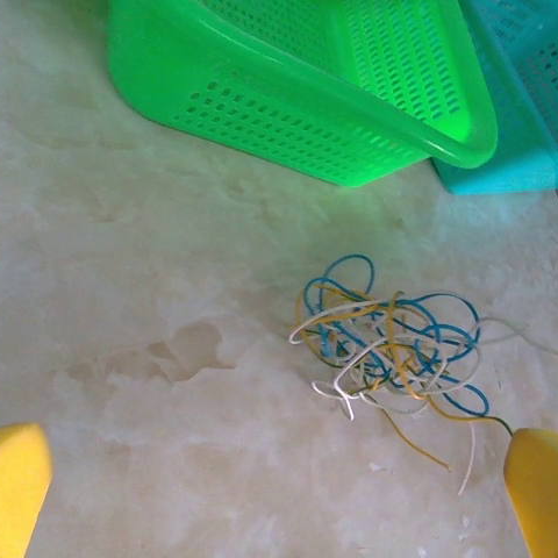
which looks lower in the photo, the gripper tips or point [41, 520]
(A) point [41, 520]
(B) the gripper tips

A

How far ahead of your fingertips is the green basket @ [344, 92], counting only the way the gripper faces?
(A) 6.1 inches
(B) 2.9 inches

A

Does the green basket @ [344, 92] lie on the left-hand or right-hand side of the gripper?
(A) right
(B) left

A

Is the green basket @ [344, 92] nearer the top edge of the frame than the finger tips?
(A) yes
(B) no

A

